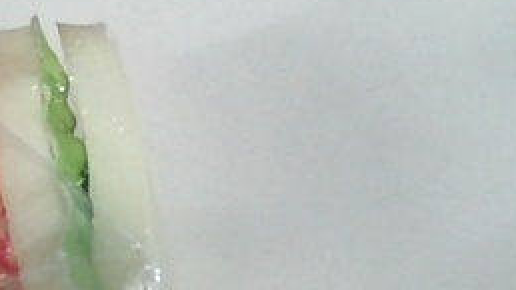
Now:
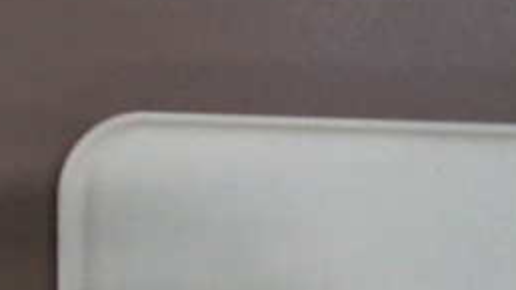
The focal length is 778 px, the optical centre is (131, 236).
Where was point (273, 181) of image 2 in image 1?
out of view
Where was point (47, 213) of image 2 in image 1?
out of view
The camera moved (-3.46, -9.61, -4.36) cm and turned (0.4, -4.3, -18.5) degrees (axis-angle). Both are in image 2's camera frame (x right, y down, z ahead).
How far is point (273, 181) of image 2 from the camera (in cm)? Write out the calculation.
Match in image 1: out of view, so can't triangulate
Estimated depth ≈ 31.1 cm
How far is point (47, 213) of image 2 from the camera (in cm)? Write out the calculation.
Match in image 1: out of view, so can't triangulate
Estimated depth ≈ 32.4 cm
